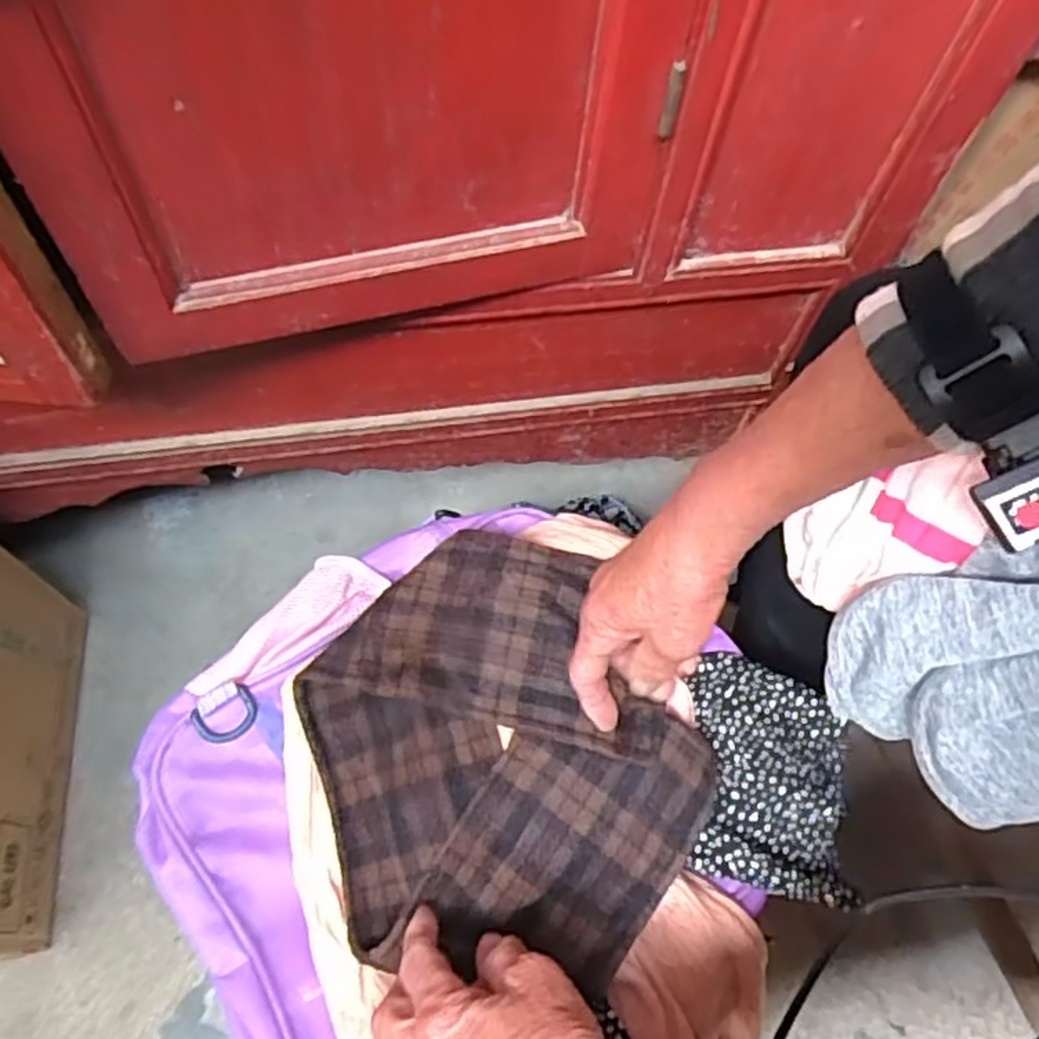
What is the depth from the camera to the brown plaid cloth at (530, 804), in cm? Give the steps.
Edges: (468, 531), (468, 975)
Real size across the view ≈ 25.7 cm
Size in the image = 975 − 531 = 444 px
Focal length ≈ 800 px
Distance from the camera = focal length × real size ÷ size in the image = 800 × 25.7 ÷ 444 = 46.3 cm
